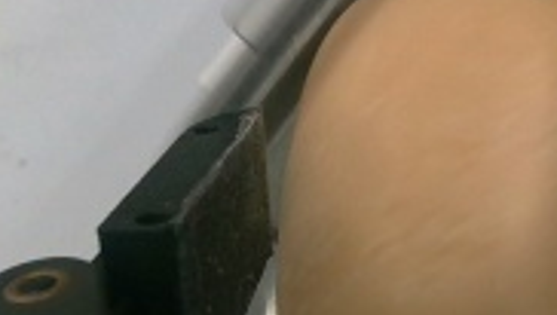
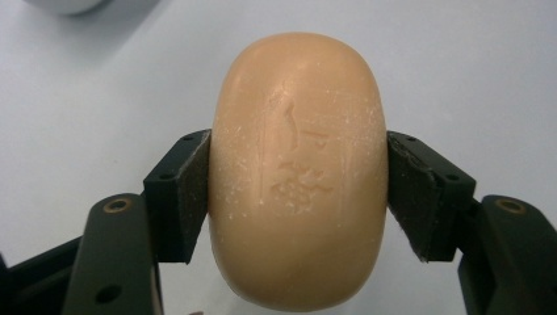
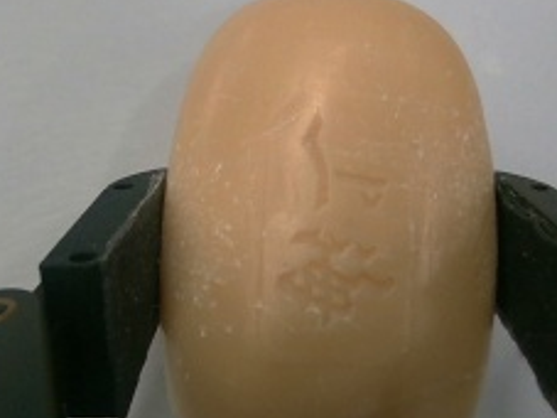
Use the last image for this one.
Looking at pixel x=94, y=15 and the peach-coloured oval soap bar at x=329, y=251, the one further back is pixel x=94, y=15.
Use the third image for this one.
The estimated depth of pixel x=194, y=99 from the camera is 8.9 cm.
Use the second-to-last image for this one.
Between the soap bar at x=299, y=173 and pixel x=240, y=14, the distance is 17.4 cm.
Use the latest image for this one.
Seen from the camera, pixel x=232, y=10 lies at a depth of 12.8 cm.
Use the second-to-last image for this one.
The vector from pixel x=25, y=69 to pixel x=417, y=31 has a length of 28.2 cm.
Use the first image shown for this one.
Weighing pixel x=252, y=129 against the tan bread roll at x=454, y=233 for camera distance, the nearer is the tan bread roll at x=454, y=233.
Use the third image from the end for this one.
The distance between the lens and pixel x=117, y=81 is 19.0 cm.
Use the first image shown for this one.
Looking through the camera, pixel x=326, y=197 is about 8.1 cm away.
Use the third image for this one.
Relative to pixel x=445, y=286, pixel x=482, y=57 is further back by 4.8 cm.
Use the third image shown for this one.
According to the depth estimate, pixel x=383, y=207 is 7.8 cm from the camera.
